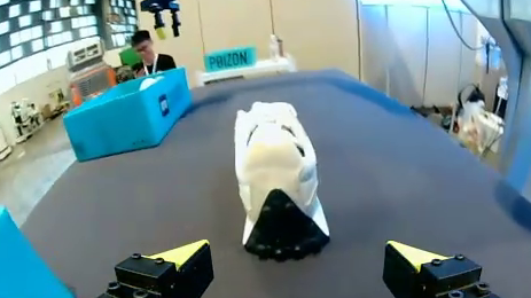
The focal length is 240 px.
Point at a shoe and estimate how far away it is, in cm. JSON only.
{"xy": [274, 159], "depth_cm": 19.9}
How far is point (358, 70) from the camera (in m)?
2.25
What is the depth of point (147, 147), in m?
0.51
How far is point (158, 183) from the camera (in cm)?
37.1
